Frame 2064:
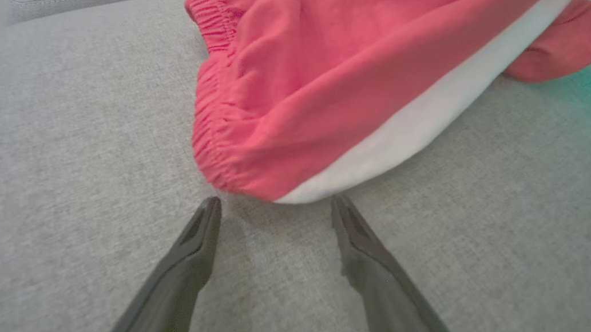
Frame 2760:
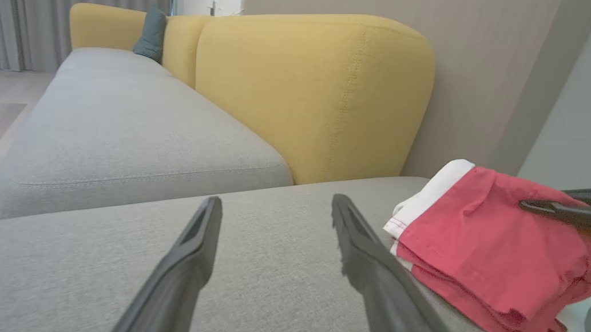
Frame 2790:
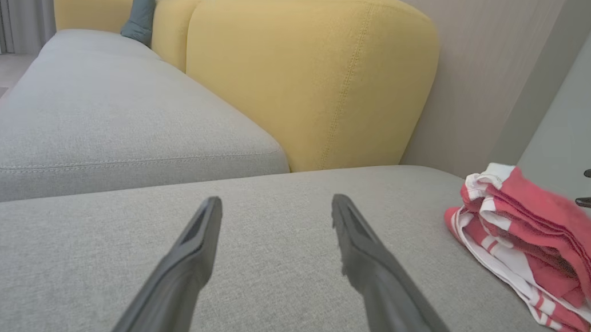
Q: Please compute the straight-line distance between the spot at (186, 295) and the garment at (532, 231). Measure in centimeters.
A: 31.5 cm
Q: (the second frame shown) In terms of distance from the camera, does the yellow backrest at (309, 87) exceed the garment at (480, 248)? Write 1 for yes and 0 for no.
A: 1
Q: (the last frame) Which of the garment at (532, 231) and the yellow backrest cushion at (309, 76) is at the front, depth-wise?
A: the garment
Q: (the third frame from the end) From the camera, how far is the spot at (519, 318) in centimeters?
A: 10.0 cm
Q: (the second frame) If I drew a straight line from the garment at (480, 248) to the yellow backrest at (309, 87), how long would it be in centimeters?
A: 50.0 cm
